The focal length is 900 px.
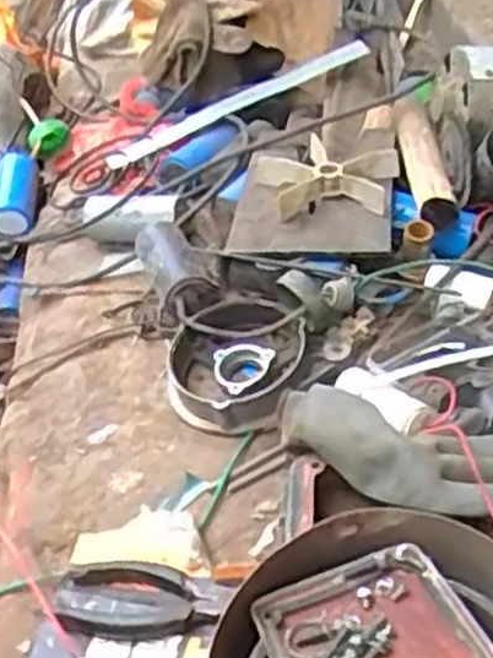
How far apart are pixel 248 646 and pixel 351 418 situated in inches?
7.26

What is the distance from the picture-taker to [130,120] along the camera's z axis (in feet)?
4.138

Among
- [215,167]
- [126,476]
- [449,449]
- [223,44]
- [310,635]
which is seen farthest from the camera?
[223,44]

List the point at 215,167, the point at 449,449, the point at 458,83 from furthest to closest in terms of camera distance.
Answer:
the point at 215,167 → the point at 458,83 → the point at 449,449

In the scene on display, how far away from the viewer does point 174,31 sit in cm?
113.7

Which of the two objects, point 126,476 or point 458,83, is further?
point 458,83

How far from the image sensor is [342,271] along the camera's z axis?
0.802m

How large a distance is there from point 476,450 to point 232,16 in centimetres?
73.3

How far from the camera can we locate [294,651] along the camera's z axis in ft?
1.700

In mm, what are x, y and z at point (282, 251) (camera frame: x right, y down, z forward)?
(34, -72, 829)

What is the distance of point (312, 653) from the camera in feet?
1.689

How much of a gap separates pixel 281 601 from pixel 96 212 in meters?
0.598

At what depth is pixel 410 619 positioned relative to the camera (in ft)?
1.732

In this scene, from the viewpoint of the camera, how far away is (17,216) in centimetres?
110.2

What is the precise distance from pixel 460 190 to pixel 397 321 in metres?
0.148

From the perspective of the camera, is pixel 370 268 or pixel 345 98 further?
pixel 345 98

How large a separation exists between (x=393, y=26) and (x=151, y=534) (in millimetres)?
820

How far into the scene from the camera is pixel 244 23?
116.4cm

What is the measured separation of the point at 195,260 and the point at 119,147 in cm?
30.6

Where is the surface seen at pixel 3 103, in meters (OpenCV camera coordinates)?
(-0.344, -0.320, 1.283)

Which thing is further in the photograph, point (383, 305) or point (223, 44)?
point (223, 44)

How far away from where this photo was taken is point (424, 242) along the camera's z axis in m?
0.869

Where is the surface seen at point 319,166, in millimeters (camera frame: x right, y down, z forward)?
(74, -165, 898)
